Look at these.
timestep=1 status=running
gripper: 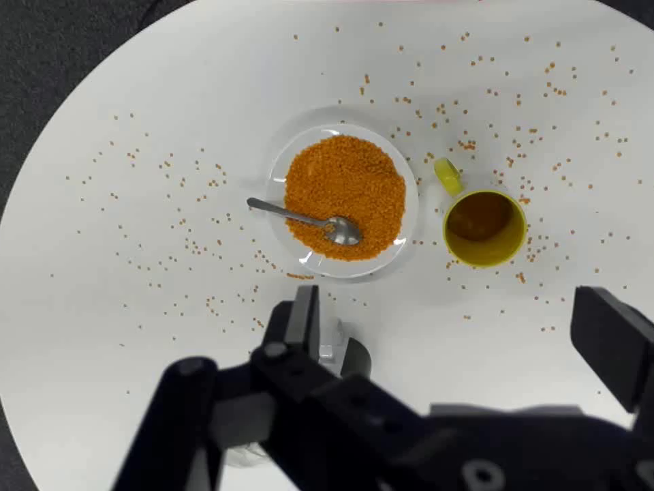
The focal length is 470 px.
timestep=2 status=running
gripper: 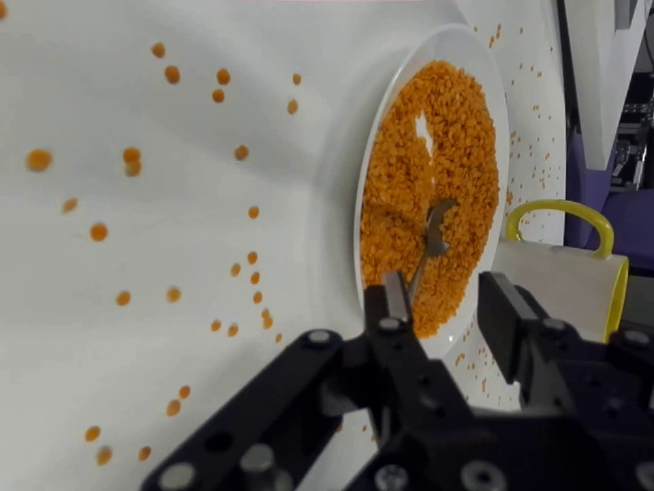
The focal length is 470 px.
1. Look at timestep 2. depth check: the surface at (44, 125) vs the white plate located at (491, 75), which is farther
The white plate located at (491, 75).
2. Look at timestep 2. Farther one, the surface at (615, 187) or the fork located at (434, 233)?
The surface at (615, 187).
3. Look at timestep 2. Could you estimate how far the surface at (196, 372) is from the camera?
Roughly 16.1 centimeters.
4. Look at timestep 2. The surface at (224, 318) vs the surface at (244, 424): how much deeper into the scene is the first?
Roughly 7.6 centimeters.
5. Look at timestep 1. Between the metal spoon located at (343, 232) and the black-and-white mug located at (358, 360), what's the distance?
Roughly 16.4 centimeters.
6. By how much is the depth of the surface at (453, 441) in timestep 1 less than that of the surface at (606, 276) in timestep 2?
23.3 centimeters.
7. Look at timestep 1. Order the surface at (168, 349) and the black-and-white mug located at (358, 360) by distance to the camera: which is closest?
The black-and-white mug located at (358, 360).
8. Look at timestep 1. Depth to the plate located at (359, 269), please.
Roughly 58.6 centimeters.
